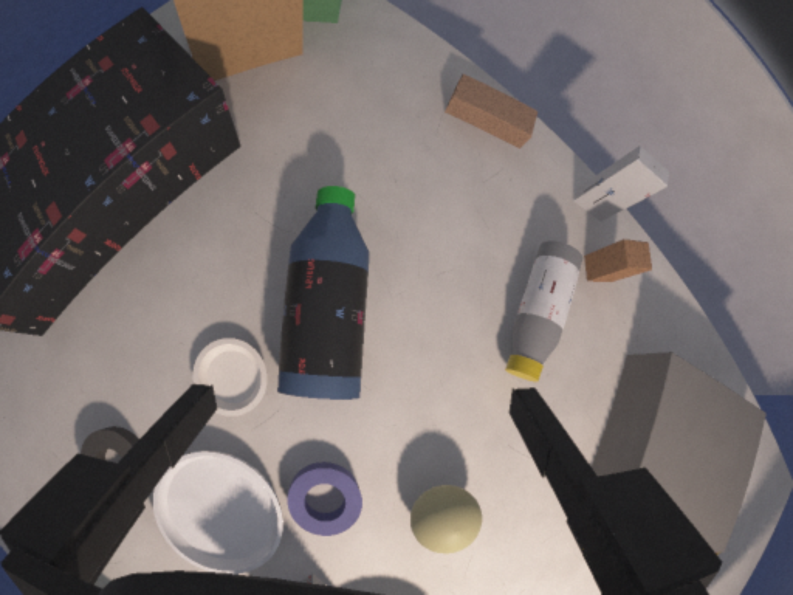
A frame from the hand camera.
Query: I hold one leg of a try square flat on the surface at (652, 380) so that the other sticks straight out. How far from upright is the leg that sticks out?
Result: Roughly 90°.
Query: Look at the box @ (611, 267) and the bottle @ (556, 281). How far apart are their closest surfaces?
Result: Roughly 1 inch.
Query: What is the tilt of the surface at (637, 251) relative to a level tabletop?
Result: Roughly 0°.
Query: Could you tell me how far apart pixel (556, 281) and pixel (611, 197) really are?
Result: Roughly 5 inches.
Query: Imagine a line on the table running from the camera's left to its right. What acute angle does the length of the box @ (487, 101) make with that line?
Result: Roughly 21°.
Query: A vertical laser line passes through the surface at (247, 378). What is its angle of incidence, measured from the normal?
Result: Roughly 0°.
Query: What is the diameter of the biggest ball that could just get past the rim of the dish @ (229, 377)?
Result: Roughly 2 inches.
